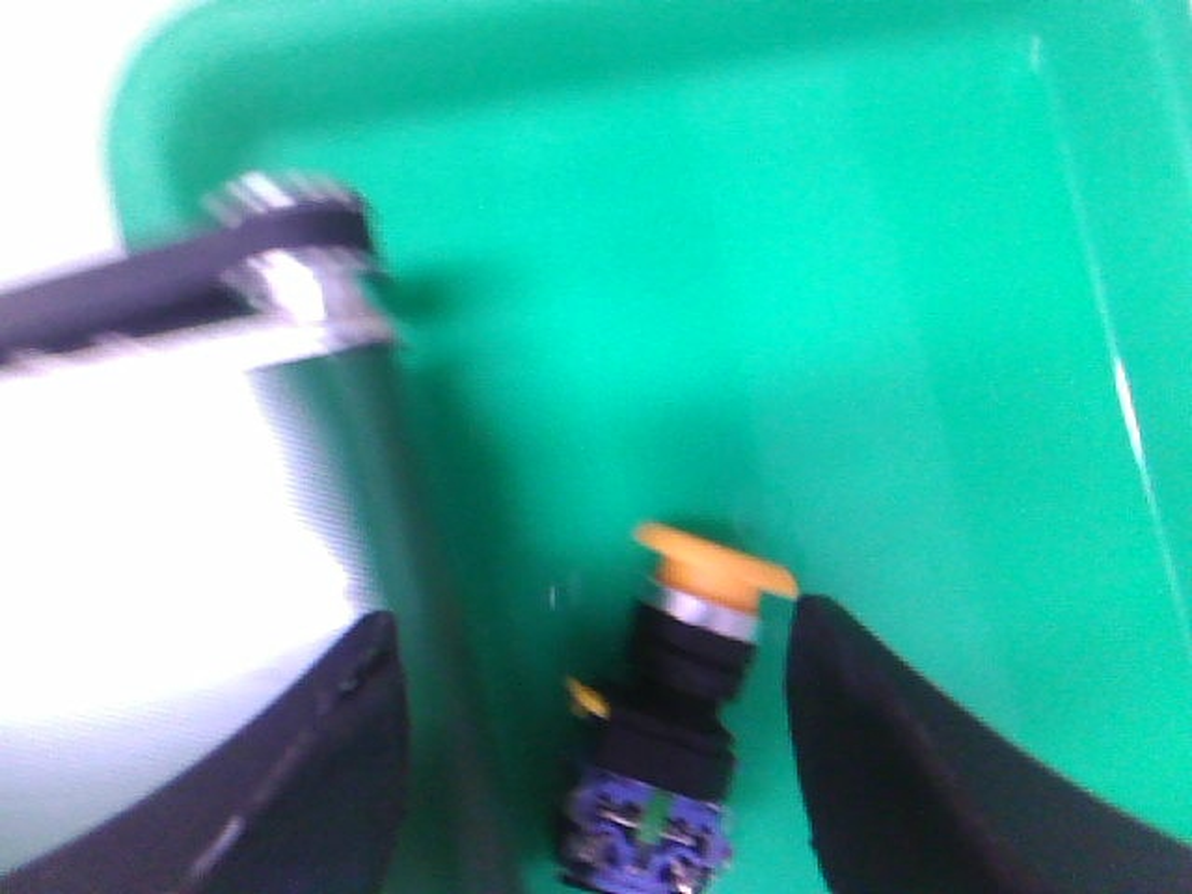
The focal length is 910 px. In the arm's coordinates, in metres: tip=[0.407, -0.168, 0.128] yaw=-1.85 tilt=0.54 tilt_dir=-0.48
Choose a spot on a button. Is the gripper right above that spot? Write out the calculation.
Button: pixel (680, 708)
Spot straight below the gripper: (557, 629)
Offset right in the image ≈ 0.026 m
Offset up in the image ≈ -0.015 m
Image right, in the arm's axes = (cos(yaw), sin(yaw)) = (cos(-1.85), sin(-1.85)) = (-0.276, -0.961)
Image up, in the arm's axes = (-sin(yaw), cos(yaw)) = (0.961, -0.276)
Move = offset right × image right + offset up × image up = 0.026 × (-0.276, -0.961) + (-0.015) × (0.961, -0.276) = (-0.022, -0.021) m
New position = tip + move = (0.407, -0.168) + (-0.022, -0.021) = (0.385, -0.189) m
Length of the move = √((-0.022)² + (-0.021)²) = 0.030 m
Lined up (within 0.02 m)? 0.030 ≥ 0.02, so no
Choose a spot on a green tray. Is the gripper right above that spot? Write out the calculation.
Green tray: pixel (894, 282)
Spot straight below the gripper: (557, 629)
Offset right in the image ≈ 0.094 m
Offset up in the image ≈ 0.092 m
Image right, in the arm's axes = (cos(yaw), sin(yaw)) = (cos(-1.85), sin(-1.85)) = (-0.276, -0.961)
Image up, in the arm's axes = (-sin(yaw), cos(yaw)) = (0.961, -0.276)
Move = offset right × image right + offset up × image up = 0.094 × (-0.276, -0.961) + 0.092 × (0.961, -0.276) = (0.062, -0.116) m
New position = tip + move = (0.407, -0.168) + (0.062, -0.116) = (0.469, -0.284) m
Length of the move = √(0.062² + (-0.116)²) = 0.132 m
Lined up (within 0.02 m)? 0.132 ≥ 0.02, so no
